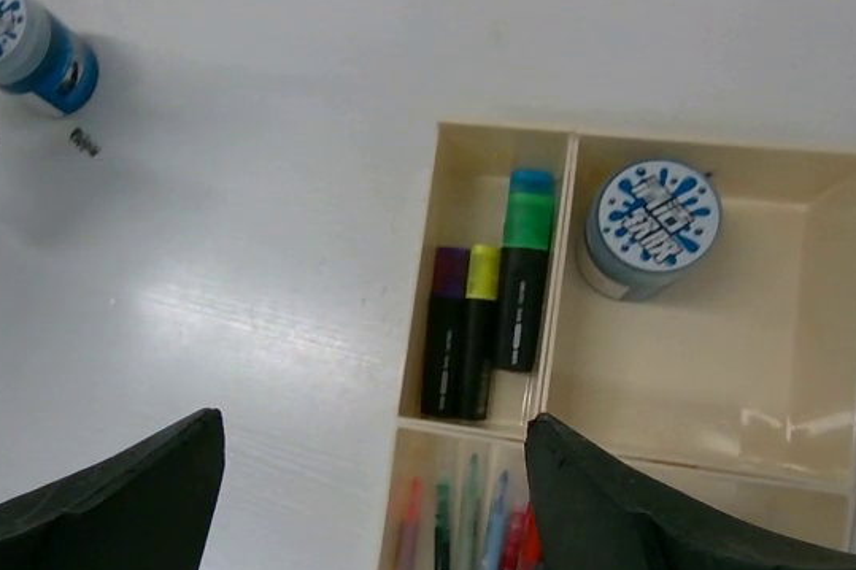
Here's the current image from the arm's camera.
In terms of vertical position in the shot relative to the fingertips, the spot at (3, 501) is further down.
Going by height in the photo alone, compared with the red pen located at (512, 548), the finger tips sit higher.
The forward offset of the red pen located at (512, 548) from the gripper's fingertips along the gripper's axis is 66 mm.
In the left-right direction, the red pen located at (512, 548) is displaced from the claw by 74 mm to the right.
